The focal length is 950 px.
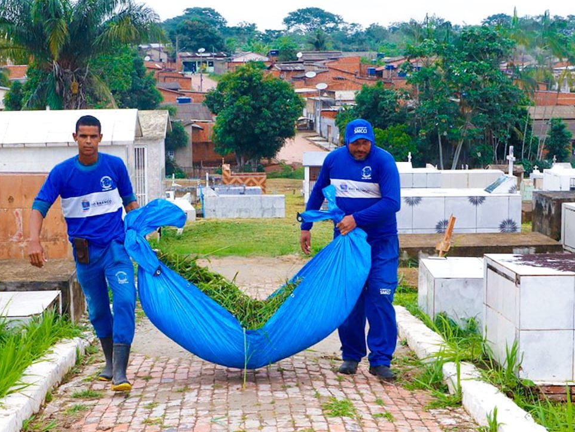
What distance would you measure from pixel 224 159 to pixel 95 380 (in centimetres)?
4847

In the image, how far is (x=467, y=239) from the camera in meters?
11.6

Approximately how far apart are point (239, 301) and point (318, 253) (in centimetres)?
61

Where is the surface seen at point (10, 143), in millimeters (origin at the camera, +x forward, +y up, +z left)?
(16214, 1245, 4761)

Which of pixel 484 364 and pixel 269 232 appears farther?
pixel 269 232

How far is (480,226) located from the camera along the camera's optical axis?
13592 millimetres

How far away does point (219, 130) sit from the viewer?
49030mm

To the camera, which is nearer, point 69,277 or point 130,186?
point 130,186

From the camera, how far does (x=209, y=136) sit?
2167 inches

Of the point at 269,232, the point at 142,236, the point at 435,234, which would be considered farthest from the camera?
the point at 269,232

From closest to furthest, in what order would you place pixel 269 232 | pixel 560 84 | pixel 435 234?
pixel 435 234 → pixel 269 232 → pixel 560 84

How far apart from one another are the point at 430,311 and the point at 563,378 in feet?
6.85

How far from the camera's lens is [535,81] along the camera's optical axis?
49.7 meters

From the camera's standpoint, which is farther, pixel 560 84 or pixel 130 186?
pixel 560 84

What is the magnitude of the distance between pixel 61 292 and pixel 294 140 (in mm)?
55311

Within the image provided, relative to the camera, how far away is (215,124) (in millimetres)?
51922

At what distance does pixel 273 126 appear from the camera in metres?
48.4

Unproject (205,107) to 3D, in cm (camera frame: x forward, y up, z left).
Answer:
(6338, 723, 547)

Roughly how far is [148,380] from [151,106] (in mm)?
50919

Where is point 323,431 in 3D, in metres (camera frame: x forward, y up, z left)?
(4.90, -1.10, -0.18)

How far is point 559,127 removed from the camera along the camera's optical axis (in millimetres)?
50170

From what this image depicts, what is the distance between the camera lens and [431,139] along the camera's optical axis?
46.5 meters

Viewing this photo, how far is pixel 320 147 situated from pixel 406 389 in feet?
178
